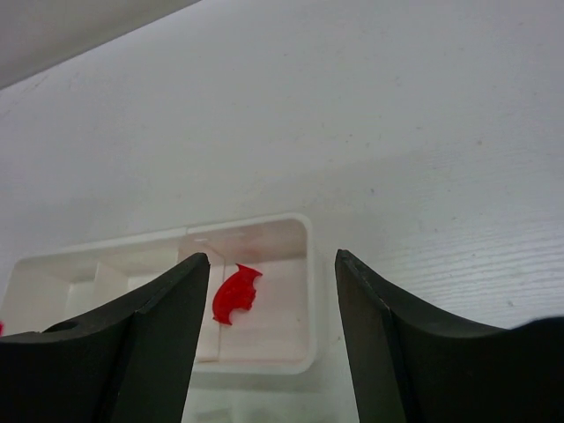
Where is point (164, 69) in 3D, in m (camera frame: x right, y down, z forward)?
(-0.158, -0.192, 0.459)

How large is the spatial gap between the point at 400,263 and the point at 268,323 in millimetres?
110

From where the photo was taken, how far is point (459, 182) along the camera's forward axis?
0.844ft

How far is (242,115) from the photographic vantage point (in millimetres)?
370

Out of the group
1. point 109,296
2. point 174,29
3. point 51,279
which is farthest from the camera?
point 174,29

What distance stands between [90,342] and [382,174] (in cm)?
25.7

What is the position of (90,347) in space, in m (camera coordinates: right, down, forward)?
(-0.033, 0.023, 0.059)

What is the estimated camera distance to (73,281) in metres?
0.36

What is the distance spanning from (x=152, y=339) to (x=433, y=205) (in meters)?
0.23

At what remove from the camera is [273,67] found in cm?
37.9

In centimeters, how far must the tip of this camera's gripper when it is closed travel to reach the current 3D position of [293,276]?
13.1

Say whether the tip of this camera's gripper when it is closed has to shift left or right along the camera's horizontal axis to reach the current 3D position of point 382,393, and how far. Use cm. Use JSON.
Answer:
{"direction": "right", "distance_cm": 2.8}

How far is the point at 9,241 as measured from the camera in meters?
0.45

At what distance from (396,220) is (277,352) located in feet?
0.44

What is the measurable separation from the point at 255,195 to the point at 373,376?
247 millimetres

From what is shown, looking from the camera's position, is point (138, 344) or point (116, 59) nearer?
point (138, 344)

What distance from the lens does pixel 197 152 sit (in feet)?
1.23

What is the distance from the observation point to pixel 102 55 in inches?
21.24

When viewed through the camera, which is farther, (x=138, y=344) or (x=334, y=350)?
(x=334, y=350)

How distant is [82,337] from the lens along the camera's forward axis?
0.06 m

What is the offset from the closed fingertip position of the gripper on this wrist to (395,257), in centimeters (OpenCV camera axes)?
(8.7, 1.3, 10.6)

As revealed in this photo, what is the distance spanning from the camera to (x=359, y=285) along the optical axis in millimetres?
102

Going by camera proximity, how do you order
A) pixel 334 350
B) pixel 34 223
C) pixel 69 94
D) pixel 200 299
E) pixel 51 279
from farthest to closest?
pixel 69 94 > pixel 34 223 > pixel 51 279 > pixel 334 350 > pixel 200 299

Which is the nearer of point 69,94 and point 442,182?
point 442,182

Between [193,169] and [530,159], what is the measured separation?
11.69 inches

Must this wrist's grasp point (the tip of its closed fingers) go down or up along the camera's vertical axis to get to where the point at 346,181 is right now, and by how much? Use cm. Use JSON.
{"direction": "up", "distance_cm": 4.7}

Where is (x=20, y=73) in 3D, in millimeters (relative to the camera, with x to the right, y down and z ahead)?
(-483, -258, 632)
